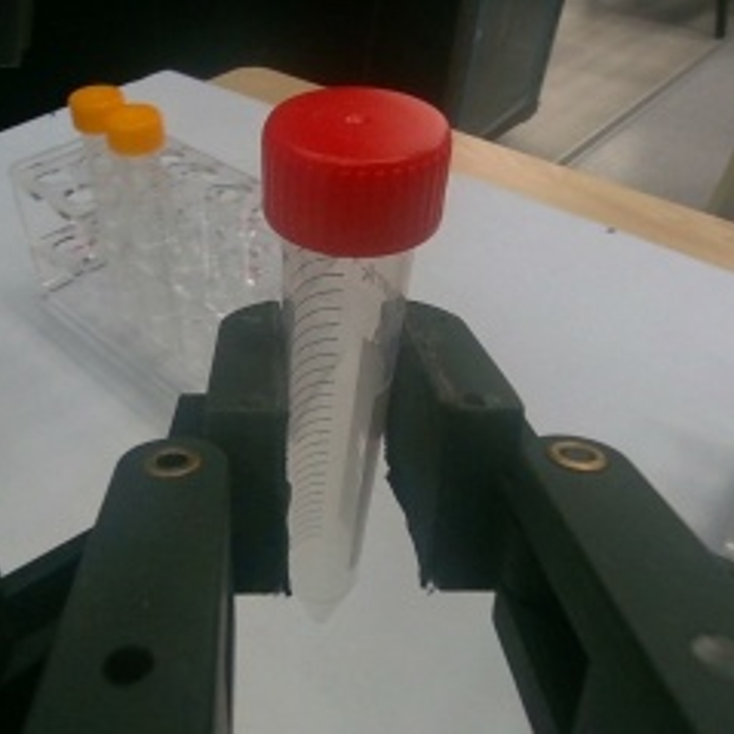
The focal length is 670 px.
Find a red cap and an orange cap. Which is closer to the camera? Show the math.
Red cap: at (354, 139), depth ≈ 6.5 cm
Orange cap: at (90, 102), depth ≈ 24.7 cm
Depths: 6.5 < 24.7
Closer: red cap
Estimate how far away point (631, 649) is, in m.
0.050
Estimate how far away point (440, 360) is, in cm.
8.4
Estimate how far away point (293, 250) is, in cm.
7.2
